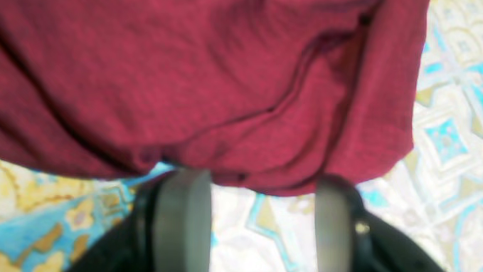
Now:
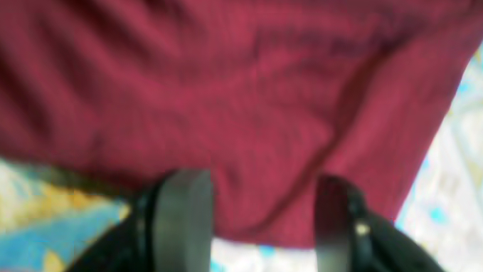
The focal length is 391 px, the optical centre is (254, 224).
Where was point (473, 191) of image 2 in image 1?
[406, 174]
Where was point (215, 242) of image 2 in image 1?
hidden
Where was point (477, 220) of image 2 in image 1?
[412, 201]
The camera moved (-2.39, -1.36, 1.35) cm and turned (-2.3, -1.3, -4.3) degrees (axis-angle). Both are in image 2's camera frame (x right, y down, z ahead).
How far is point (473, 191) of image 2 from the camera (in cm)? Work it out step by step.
In image 1: (406, 174)
Lens distortion: small
Corrected for the turn = (406, 174) rotated by (2.3, 1.3, 4.3) degrees = (421, 170)
Disparity in x = 421 − 473 = -52 px
Pixels from centre = 421 − 254 = 167 px
Depth = (focal length × move right − pixels from centre × move ahead) / disparity = (391 × (-2.39) − 167 × 1.35) / (-52) = (-934.49 − 225.45) / (-52) = -1159.94 / (-52) = 22.3 cm
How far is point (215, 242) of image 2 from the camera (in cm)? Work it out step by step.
In image 1: hidden, so can't triangulate
Depth ≈ 17.1 cm
